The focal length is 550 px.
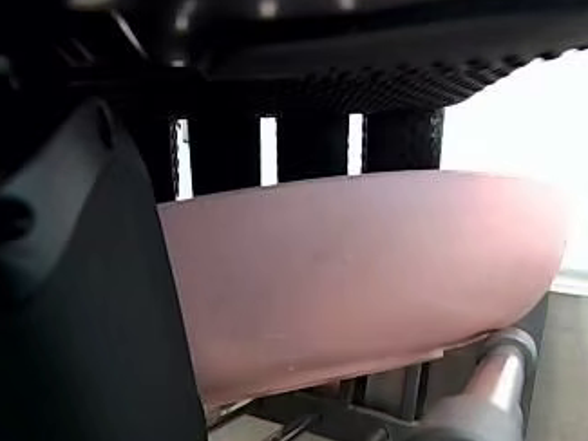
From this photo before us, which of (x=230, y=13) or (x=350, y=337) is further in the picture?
(x=350, y=337)

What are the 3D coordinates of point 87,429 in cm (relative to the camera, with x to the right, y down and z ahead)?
(-2.0, 2.0, 5.0)

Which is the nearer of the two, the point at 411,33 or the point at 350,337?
the point at 411,33

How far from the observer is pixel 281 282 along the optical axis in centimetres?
8.3

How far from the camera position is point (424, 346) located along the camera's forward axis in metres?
0.098

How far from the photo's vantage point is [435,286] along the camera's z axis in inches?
3.73

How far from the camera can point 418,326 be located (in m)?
0.096

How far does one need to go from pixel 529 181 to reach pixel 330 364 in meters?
0.052

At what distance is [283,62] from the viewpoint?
63 millimetres

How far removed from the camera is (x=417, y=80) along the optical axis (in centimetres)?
7.5

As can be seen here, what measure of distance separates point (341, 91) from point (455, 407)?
0.050 m

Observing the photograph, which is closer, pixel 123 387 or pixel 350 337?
pixel 123 387

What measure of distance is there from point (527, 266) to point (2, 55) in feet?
0.301

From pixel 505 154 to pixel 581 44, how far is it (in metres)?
0.334

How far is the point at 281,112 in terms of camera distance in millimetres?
103

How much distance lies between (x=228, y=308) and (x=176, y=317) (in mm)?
13

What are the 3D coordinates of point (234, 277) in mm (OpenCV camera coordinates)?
(-9, 9, 80)

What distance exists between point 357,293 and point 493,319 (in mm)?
31

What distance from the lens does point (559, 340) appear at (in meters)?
0.206

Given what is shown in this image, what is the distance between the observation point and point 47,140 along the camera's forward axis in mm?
51

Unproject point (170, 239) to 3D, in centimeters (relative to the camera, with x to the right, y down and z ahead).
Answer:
(-1.8, 0.3, 7.7)
